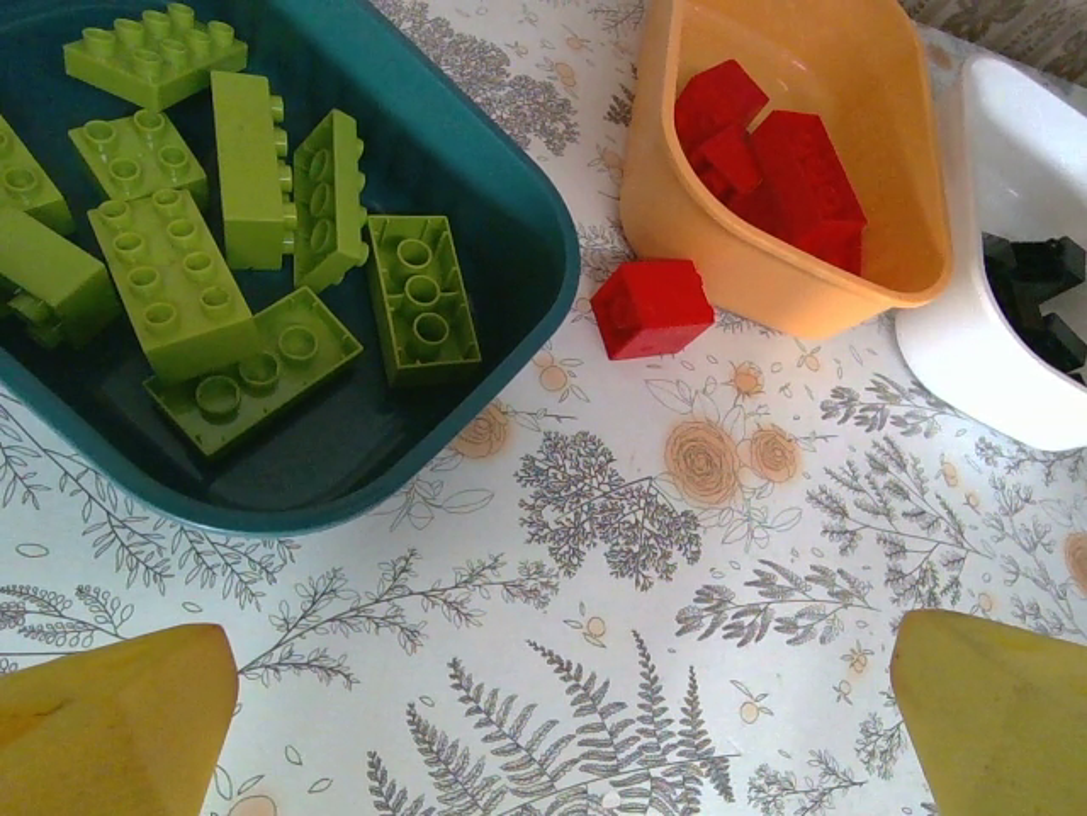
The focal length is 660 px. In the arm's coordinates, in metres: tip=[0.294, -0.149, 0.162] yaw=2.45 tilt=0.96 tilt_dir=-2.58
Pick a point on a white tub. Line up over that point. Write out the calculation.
White tub: at (968, 366)
Spot straight below the gripper: (384, 691)
Error right in the image ≈ 0.277 m
Error up in the image ≈ 0.153 m
Image right, in the arm's axes = (cos(yaw), sin(yaw)) = (cos(2.45), sin(2.45)) = (-0.770, 0.638)
Image up, in the arm's axes = (-sin(yaw), cos(yaw)) = (-0.638, -0.770)
Move = error right × image right + error up × image up = 0.277 × (-0.770, 0.638) + 0.153 × (-0.638, -0.770) = (-0.311, 0.059) m
New position = tip + move = (0.294, -0.149) + (-0.311, 0.059) = (-0.017, -0.090) m
Length of the move = √((-0.311)² + 0.059²) = 0.317 m
Lined up before moving (within 0.02 m)? 0.317 ≥ 0.02, so no
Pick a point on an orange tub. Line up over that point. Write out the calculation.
Orange tub: at (680, 221)
Spot straight below the gripper: (384, 691)
Error right in the image ≈ 0.099 m
Error up in the image ≈ 0.183 m
Image right, in the arm's axes = (cos(yaw), sin(yaw)) = (cos(2.45), sin(2.45)) = (-0.770, 0.638)
Image up, in the arm's axes = (-sin(yaw), cos(yaw)) = (-0.638, -0.770)
Move = error right × image right + error up × image up = 0.099 × (-0.770, 0.638) + 0.183 × (-0.638, -0.770) = (-0.193, -0.078) m
New position = tip + move = (0.294, -0.149) + (-0.193, -0.078) = (0.101, -0.227) m
Length of the move = √((-0.193)² + (-0.078)²) = 0.208 m
Lined up before moving (within 0.02 m)? 0.208 ≥ 0.02, so no
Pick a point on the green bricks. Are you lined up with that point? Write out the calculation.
Green bricks: at (206, 255)
Spot straight below the gripper: (384, 691)
Error right in the image ≈ -0.074 m
Error up in the image ≈ 0.123 m
Image right, in the arm's axes = (cos(yaw), sin(yaw)) = (cos(2.45), sin(2.45)) = (-0.770, 0.638)
Image up, in the arm's axes = (-sin(yaw), cos(yaw)) = (-0.638, -0.770)
Move = error right × image right + error up × image up = -0.074 × (-0.770, 0.638) + 0.123 × (-0.638, -0.770) = (-0.021, -0.142) m
New position = tip + move = (0.294, -0.149) + (-0.021, -0.142) = (0.273, -0.291) m
Length of the move = √((-0.021)² + (-0.142)²) = 0.144 m
Lined up (within 0.02 m)? 0.144 ≥ 0.02, so no
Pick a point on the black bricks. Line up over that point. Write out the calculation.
Black bricks: at (1036, 291)
Spot straight below the gripper: (384, 691)
Error right in the image ≈ 0.368 m
Error up in the image ≈ 0.225 m
Image right, in the arm's axes = (cos(yaw), sin(yaw)) = (cos(2.45), sin(2.45)) = (-0.770, 0.638)
Image up, in the arm's axes = (-sin(yaw), cos(yaw)) = (-0.638, -0.770)
Move = error right × image right + error up × image up = 0.368 × (-0.770, 0.638) + 0.225 × (-0.638, -0.770) = (-0.427, 0.062) m
New position = tip + move = (0.294, -0.149) + (-0.427, 0.062) = (-0.133, -0.087) m
Length of the move = √((-0.427)² + 0.062²) = 0.431 m
Lined up before moving (within 0.02 m)? 0.431 ≥ 0.02, so no
